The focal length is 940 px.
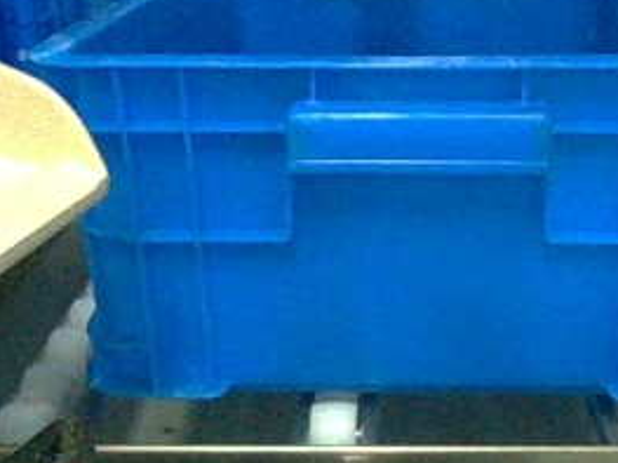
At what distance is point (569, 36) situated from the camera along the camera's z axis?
0.771m

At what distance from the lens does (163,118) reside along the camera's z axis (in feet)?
1.293

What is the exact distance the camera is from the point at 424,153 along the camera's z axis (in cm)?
37.1

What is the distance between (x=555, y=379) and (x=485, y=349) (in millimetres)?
37

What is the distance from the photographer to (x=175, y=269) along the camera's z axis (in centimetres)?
42.3

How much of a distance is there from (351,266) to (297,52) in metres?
0.417

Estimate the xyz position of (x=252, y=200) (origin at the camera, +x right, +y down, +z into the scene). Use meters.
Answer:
(-0.023, -0.013, 0.405)

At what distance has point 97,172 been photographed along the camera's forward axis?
1.040 ft

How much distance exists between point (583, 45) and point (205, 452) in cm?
53.6

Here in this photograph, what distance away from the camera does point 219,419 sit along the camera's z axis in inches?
17.64

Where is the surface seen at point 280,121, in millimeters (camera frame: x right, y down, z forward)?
(-11, -45, 388)

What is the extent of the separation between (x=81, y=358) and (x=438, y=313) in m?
0.198

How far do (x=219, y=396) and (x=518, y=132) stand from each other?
0.185m

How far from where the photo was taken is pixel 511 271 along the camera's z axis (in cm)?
41.1

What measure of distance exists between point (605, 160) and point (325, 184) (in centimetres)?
11.8

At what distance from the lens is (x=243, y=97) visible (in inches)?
15.20

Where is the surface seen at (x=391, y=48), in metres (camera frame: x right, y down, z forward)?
(0.070, -0.153, 0.789)

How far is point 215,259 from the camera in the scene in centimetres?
42.1
